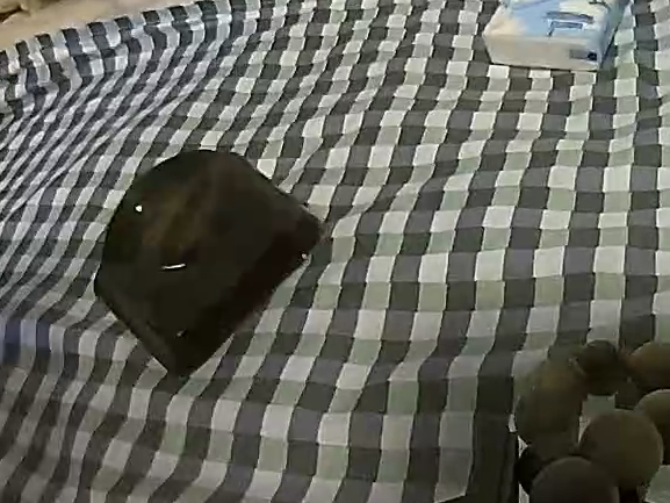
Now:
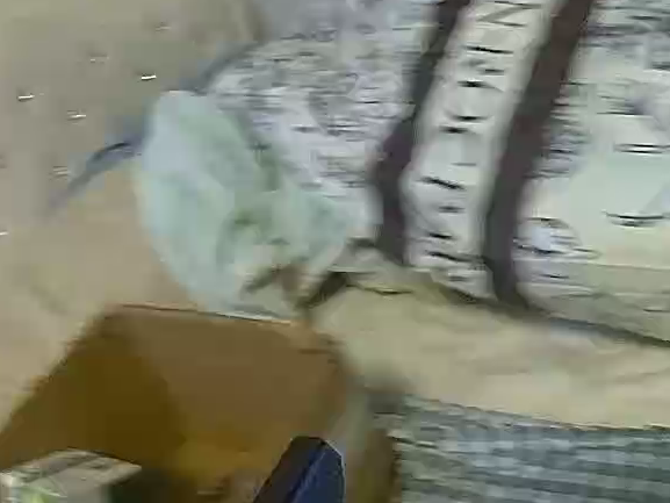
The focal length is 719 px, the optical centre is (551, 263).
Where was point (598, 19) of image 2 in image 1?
out of view
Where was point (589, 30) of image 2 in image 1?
out of view
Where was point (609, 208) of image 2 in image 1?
out of view
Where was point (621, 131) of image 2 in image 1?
out of view
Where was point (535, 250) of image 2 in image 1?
out of view
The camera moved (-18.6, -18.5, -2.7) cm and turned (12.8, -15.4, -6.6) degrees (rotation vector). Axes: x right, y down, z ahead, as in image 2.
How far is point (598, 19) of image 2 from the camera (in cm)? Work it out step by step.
Same point in image 1: out of view, so can't triangulate
Depth by eye ≈ 51.4 cm
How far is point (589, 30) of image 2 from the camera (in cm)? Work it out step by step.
Same point in image 1: out of view, so can't triangulate
Depth by eye ≈ 50.7 cm
